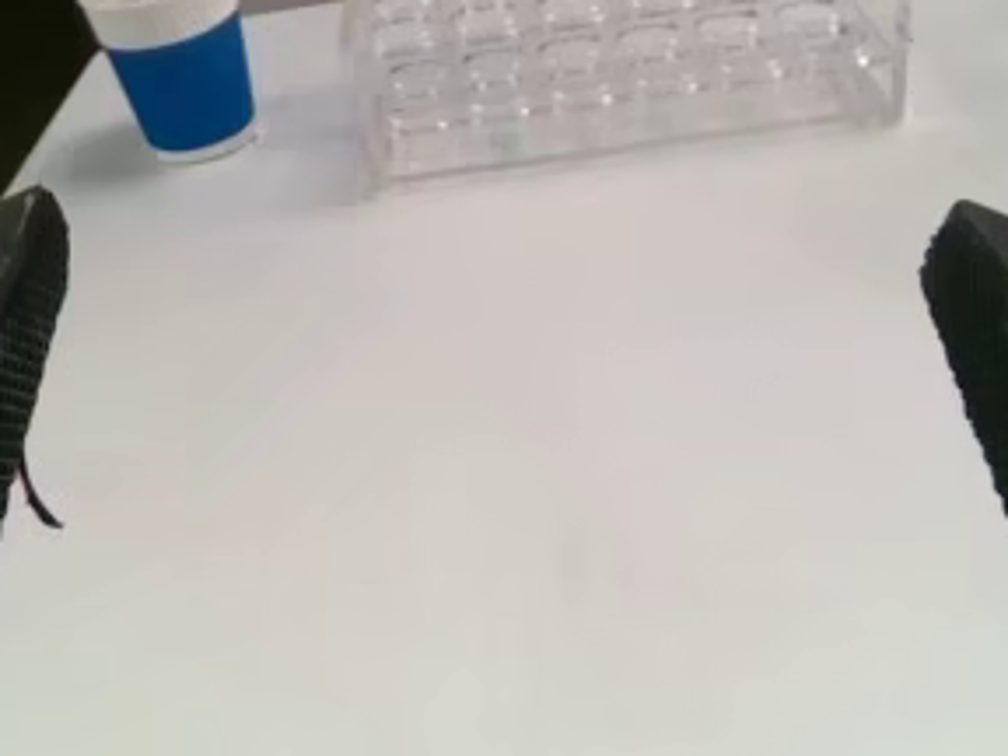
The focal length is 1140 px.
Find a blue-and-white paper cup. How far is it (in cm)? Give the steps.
Pixel: (173, 36)
Edges: (112, 66), (244, 46)
Size in pixels = √((244 - 112)² + (66 - 46)²) = 134 px
Physical size ≈ 6.4 cm
Depth = focal length × physical size / size in pixels = 1140 × 6.4 / 134 = 54.4 cm
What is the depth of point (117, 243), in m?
0.529
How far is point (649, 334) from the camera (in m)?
0.405
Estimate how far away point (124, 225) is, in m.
0.541
